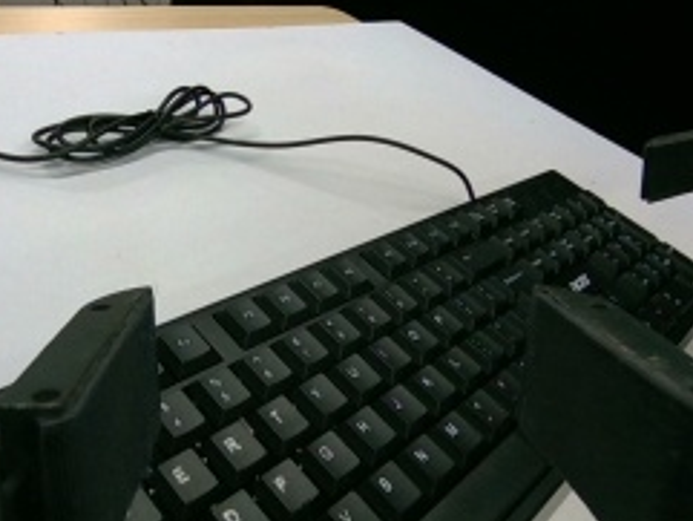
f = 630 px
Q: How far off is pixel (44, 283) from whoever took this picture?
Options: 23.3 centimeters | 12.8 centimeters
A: 23.3 centimeters
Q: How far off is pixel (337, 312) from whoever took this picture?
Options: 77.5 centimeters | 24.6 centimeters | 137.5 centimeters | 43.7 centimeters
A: 24.6 centimeters
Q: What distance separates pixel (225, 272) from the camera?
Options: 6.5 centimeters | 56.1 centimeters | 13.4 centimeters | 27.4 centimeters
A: 27.4 centimeters
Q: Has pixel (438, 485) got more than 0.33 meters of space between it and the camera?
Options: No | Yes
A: No
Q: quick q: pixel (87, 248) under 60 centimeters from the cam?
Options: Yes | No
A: Yes
